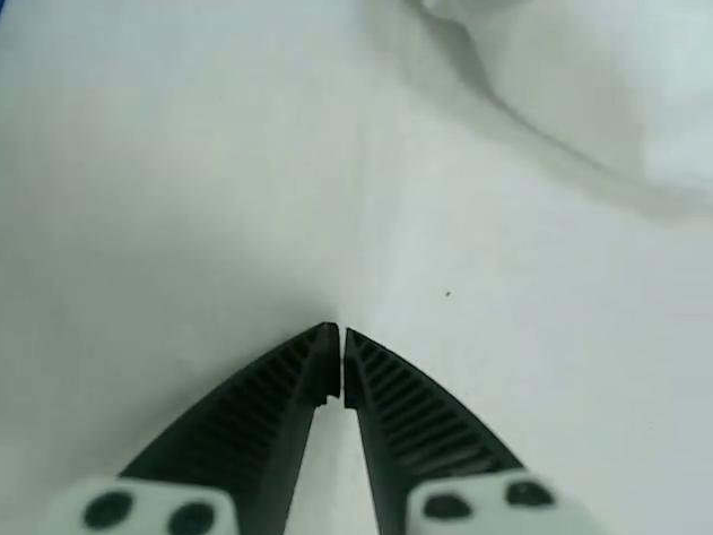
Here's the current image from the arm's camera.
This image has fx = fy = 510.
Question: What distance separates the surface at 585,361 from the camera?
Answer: Roughly 14.4 cm.

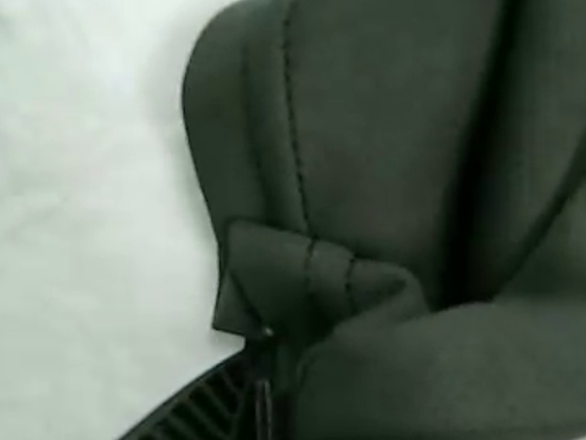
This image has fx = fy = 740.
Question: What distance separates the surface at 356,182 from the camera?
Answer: Roughly 11.2 cm.

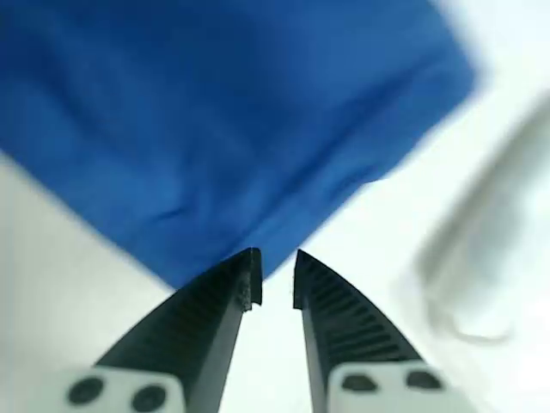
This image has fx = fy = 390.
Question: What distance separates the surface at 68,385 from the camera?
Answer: Roughly 7.1 cm.

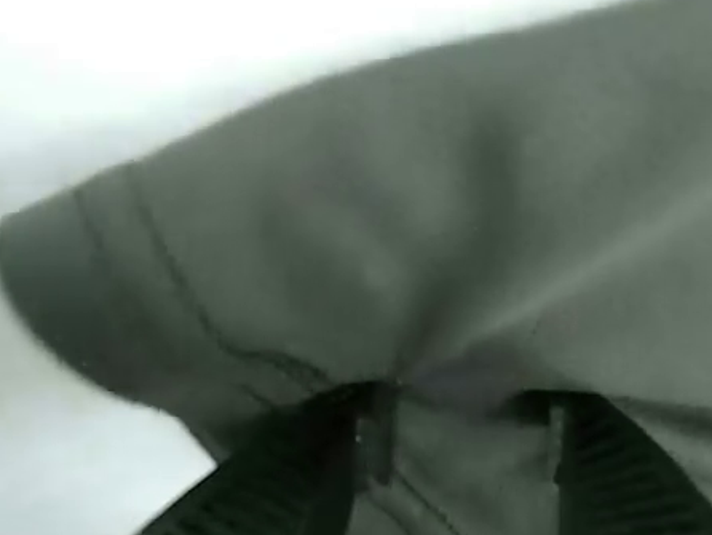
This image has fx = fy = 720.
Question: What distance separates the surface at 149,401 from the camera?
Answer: Roughly 12.6 cm.

